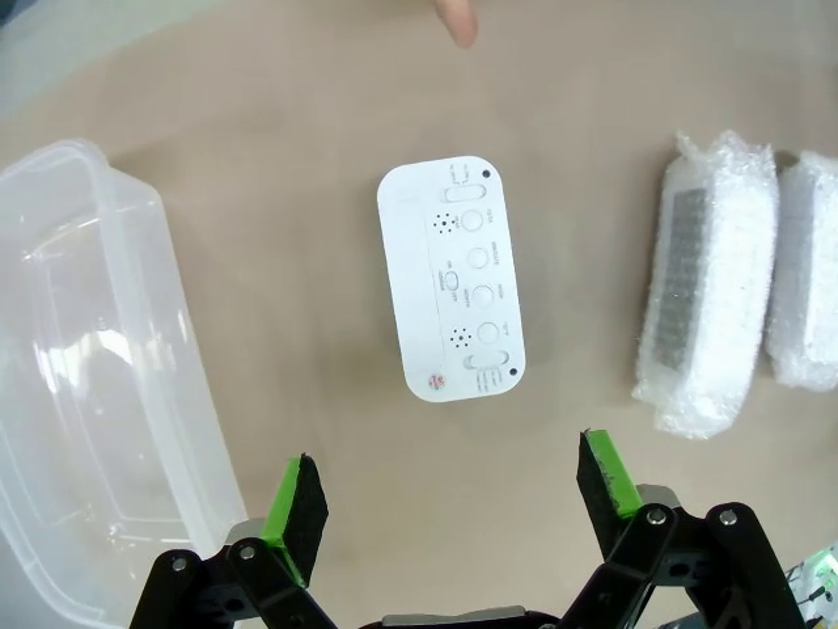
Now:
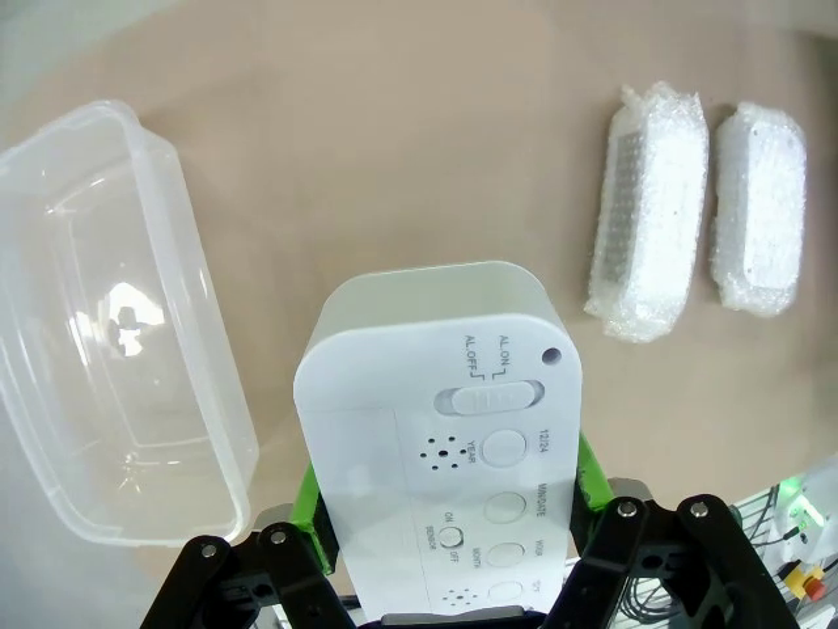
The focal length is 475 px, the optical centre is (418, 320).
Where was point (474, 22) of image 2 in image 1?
[509, 52]
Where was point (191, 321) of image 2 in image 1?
[168, 410]
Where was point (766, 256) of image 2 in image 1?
[827, 328]
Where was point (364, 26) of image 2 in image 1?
[380, 54]
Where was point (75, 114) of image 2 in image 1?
[37, 154]
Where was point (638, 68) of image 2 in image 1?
[693, 111]
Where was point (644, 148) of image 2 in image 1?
[711, 211]
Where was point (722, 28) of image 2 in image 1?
[777, 65]
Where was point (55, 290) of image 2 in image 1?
[32, 343]
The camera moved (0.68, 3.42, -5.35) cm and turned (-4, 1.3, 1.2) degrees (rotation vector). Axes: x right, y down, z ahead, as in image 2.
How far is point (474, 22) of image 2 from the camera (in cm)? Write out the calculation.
Match in image 1: (509, 52)
Lens distortion: too large to triangulate
Depth ≈ 32.3 cm
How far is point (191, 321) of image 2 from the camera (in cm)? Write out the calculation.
Match in image 1: (168, 410)
Lens distortion: too large to triangulate
Depth ≈ 28.1 cm
